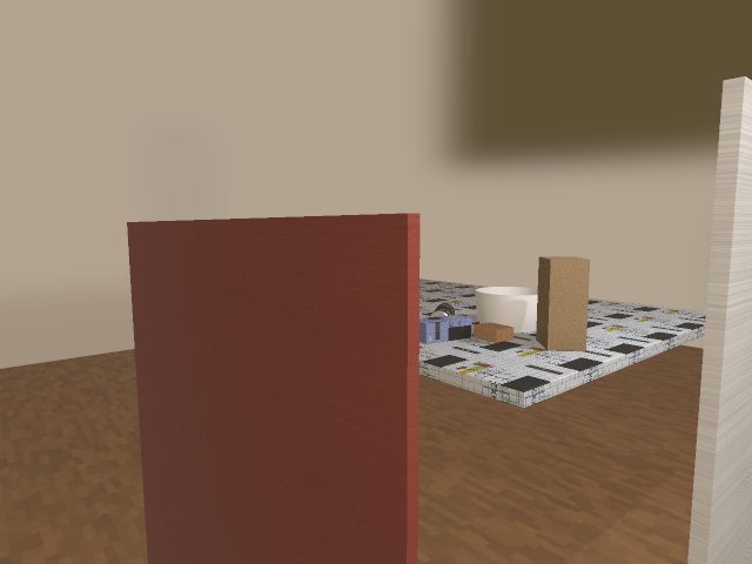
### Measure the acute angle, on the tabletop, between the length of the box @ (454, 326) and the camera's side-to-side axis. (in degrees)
28

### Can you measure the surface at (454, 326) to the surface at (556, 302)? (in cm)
23.2

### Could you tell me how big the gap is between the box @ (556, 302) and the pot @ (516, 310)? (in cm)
6.6

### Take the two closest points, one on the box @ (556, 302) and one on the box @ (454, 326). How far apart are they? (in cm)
14.7

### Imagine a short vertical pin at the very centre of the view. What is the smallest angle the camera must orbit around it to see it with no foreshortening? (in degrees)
7

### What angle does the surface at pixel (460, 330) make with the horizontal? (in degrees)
90

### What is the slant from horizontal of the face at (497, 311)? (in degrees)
82

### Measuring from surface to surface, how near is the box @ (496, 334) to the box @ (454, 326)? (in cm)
1.0

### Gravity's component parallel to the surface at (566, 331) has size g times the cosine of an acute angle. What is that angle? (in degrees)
0

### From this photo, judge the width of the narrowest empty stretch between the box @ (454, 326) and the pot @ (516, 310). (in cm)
8.4

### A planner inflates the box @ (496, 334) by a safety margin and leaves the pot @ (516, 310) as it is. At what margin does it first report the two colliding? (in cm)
3.1

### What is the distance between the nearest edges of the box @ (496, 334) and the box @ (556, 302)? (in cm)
5.1

